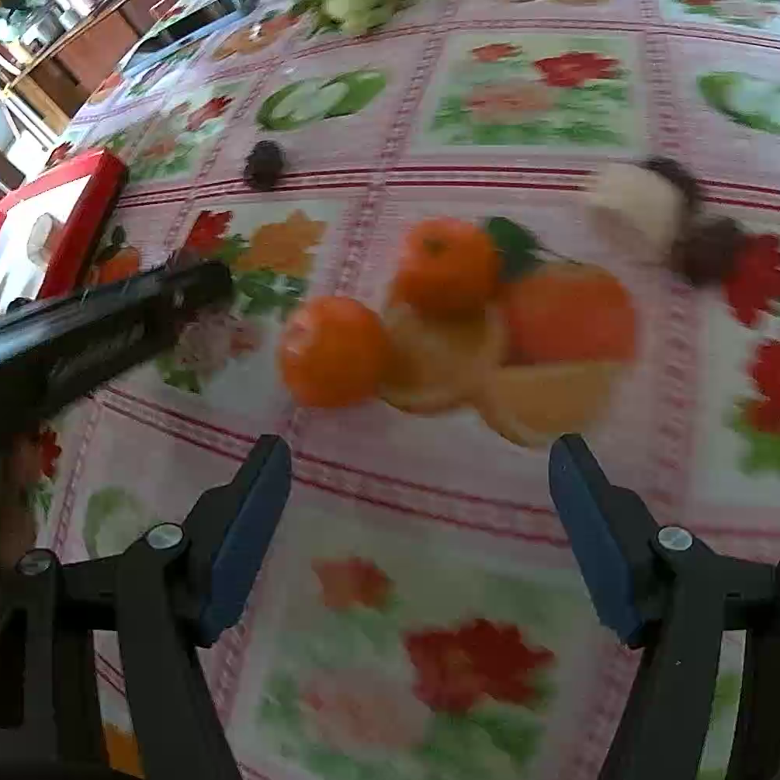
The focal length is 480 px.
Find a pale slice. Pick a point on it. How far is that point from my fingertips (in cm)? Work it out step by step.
Where the fingertips would meet: pixel (421, 454), depth ≈ 12.9 cm
Pale slice: pixel (528, 405), depth ≈ 14.1 cm
Forward = object depth - fingertip depth = 14.1 - 12.9 = 1.2 cm
Right of the fingertips ≈ 3.3 cm
Down from the fingertips ≈ -1.2 cm
Straight-line distance = √(forward² + right² + down²) = √(1.2² + 3.3² + (-1.2)²) = 3.7 cm
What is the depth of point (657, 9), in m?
0.21
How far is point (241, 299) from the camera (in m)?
0.19
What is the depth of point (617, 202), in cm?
13.2
